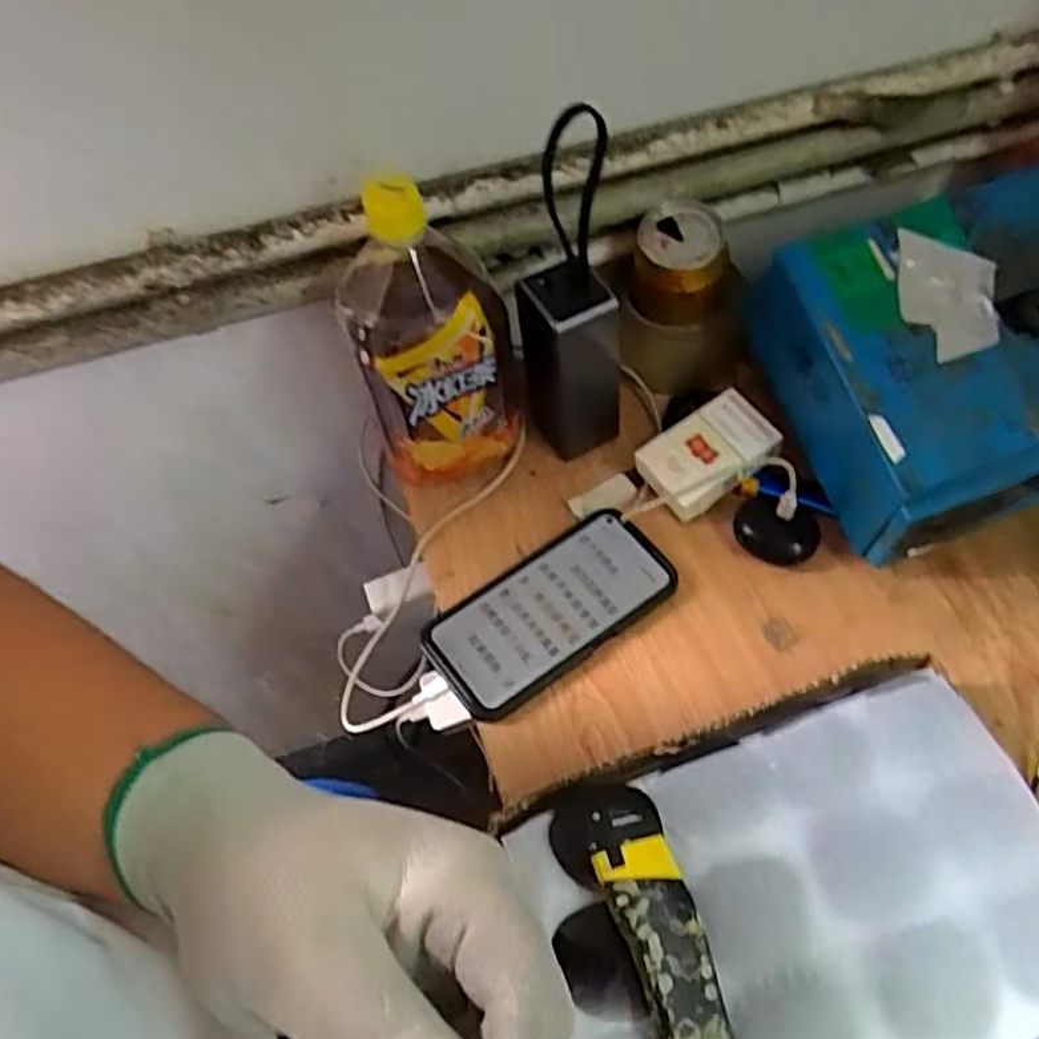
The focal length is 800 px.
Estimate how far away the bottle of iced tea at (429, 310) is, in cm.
51.3
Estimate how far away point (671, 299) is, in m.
0.55
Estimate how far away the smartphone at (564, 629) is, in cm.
53.1
